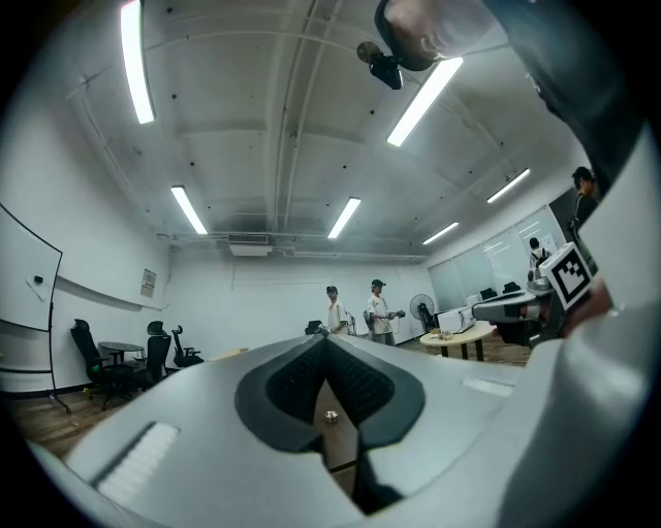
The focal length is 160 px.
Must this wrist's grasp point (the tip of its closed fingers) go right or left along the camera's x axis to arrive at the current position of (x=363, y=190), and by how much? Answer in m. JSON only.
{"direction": "right", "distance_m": 0.794}

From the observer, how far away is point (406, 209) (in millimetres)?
4203

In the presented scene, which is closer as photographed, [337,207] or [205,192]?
[205,192]

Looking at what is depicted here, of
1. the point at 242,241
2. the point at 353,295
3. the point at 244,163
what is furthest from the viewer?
the point at 353,295

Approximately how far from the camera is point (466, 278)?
4123mm

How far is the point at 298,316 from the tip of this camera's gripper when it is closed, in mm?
3985

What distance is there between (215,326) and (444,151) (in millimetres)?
6362

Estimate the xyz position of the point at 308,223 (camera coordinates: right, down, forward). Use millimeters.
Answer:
(-542, -1060, 4235)

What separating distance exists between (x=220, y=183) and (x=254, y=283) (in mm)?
2441

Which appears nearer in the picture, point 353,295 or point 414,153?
point 414,153

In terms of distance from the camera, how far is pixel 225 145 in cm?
175.2

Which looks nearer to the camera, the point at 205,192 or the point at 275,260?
the point at 205,192

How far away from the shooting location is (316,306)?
400.8cm

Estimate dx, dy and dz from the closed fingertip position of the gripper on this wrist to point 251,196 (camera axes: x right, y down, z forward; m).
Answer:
(-1.543, -1.362, 2.707)

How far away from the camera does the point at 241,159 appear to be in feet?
6.705

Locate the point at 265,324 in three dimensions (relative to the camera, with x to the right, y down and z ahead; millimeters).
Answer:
(-1494, 1534, 3462)

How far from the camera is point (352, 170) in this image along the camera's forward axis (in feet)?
9.096

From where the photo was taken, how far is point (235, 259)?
3782 mm

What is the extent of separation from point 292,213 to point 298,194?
0.687 metres

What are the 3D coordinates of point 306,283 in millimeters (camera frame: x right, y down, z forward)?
(-585, 598, 4166)

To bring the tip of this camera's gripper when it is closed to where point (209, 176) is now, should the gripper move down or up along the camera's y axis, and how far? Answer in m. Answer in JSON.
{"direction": "up", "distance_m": 1.531}

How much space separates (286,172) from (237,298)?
10.089ft

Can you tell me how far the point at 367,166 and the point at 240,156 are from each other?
2.274 meters

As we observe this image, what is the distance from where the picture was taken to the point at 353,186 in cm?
316.7

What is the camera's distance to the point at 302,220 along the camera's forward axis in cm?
406.2

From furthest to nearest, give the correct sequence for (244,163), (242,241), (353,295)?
(353,295) > (242,241) > (244,163)

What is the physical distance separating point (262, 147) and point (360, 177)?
1.957 m
